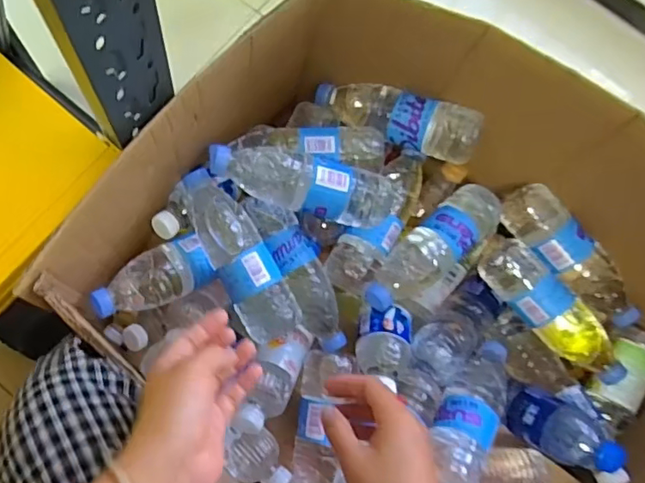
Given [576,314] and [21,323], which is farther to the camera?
[21,323]

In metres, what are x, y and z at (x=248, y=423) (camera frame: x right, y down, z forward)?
(-0.084, 0.205, 0.626)

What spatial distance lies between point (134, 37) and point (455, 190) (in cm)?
46.0

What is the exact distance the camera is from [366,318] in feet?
2.254

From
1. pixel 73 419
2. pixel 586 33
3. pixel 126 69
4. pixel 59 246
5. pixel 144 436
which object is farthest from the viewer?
pixel 586 33

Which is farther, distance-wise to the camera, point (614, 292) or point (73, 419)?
point (614, 292)

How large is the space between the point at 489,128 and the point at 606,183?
14.4 centimetres

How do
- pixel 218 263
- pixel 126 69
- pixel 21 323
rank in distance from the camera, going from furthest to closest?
pixel 21 323
pixel 218 263
pixel 126 69

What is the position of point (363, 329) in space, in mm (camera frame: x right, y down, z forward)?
(46, 103, 676)

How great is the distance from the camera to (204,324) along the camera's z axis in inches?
16.69

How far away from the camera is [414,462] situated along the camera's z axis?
1.320 ft

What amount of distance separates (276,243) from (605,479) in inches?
18.23

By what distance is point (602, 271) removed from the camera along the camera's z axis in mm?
738

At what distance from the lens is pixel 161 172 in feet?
2.003

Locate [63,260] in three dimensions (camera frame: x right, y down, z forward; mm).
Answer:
(-250, 18, 516)

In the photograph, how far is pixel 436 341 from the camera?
0.701 meters

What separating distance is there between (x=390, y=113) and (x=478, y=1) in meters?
0.747

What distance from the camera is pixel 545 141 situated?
71.1 cm

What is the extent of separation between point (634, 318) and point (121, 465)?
66.5cm

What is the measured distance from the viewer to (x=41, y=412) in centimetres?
37.1

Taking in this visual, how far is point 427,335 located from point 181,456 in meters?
0.445

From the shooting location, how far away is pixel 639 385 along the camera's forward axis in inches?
29.78

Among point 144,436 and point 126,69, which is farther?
point 126,69
